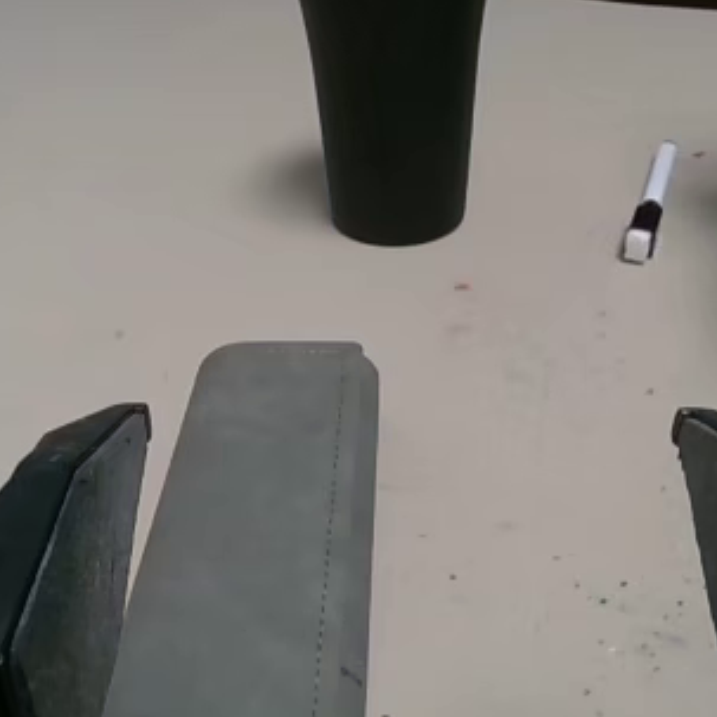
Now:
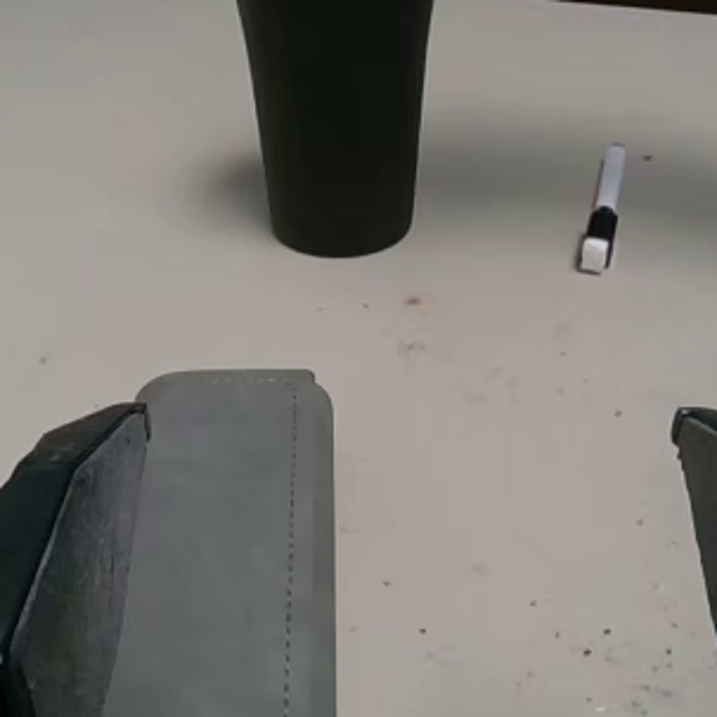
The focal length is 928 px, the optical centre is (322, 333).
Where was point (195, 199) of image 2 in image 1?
[261, 193]
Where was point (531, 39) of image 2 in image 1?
[592, 40]
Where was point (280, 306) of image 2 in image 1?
[336, 290]
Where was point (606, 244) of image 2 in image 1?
[650, 236]
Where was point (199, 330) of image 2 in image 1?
[261, 310]
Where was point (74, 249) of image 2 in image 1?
[149, 236]
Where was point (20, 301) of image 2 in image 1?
[98, 282]
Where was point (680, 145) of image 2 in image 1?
out of view
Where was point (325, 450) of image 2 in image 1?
[369, 415]
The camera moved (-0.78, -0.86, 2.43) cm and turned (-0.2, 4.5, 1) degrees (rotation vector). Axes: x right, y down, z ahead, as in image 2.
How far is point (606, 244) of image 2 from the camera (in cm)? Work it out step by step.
Same point in image 1: (650, 236)
Lens distortion: small
Corrected for the turn = (650, 236) rotated by (0.2, -4.5, -1) degrees = (568, 230)
Parallax in x = 568 - 606 = -38 px
Pixels from centre = 568 - 322 = 246 px
Depth = (focal length * move right - pixels from centre * move ahead) / parallax = (928 * (-0.78) - 246 * 2.43) / (-38) = (-723.84 - 597.78) / (-38) = -1321.62 / (-38) = 34.8 cm
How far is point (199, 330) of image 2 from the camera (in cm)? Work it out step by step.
Same point in image 1: (261, 310)
Lens distortion: small
Corrected for the turn = (261, 310) rotated by (0.2, -4.5, -1) degrees = (187, 308)
Parallax in y = 308 - 330 = -22 px
Pixels from centre = 308 - 333 = -25 px
Depth = (focal length * move down - pixels from centre * move ahead) / parallax = (928 * (-0.86) - (-25) * 2.43) / (-22) = (-798.08 - (-60.75)) / (-22) = -737.33 / (-22) = 33.5 cm
